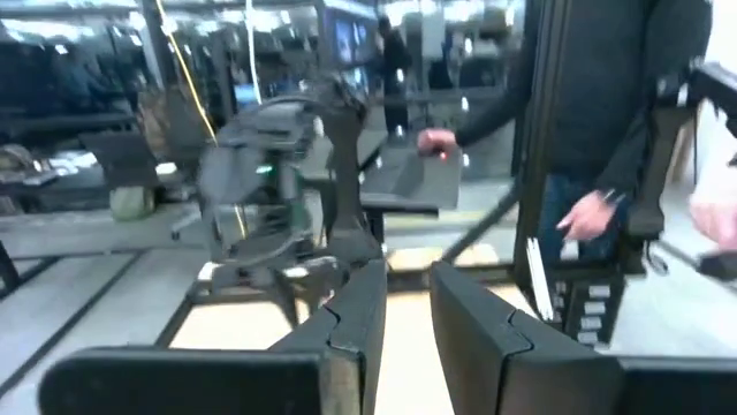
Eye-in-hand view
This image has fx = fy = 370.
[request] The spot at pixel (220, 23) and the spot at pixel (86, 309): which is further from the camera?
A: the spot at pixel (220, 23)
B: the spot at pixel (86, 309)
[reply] A
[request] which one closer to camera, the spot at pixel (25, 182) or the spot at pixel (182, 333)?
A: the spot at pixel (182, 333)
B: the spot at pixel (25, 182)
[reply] A
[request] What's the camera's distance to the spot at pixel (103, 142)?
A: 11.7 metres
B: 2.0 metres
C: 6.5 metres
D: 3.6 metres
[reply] B
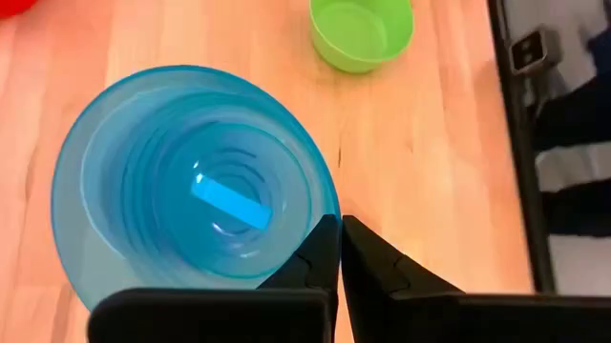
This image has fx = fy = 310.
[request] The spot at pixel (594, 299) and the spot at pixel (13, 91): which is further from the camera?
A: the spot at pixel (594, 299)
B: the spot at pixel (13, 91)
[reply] B
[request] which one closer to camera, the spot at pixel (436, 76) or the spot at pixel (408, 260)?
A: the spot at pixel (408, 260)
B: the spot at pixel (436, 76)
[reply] A
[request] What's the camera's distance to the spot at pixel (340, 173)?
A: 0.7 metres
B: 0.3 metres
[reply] B
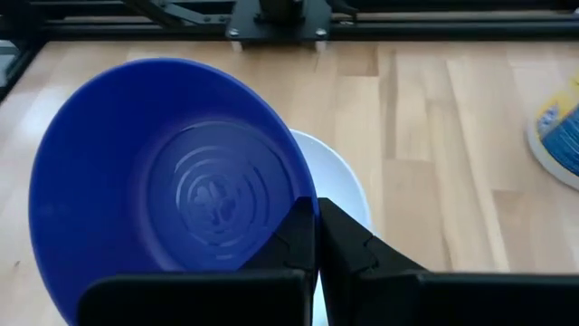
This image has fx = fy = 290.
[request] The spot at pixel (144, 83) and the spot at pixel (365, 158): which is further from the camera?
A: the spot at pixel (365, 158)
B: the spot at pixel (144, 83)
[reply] A
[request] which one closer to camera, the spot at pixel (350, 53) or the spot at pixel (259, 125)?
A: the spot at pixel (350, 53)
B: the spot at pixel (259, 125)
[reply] B
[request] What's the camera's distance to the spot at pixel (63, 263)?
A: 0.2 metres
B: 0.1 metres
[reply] B
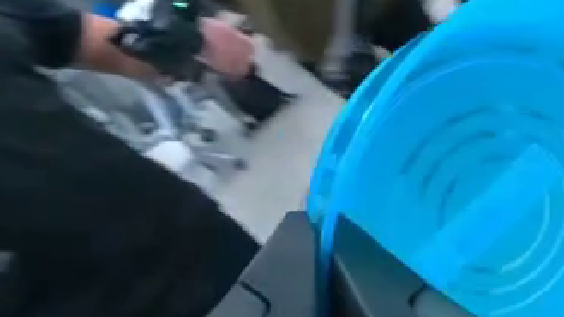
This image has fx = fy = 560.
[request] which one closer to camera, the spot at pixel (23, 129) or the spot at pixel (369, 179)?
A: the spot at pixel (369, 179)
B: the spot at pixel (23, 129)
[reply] A
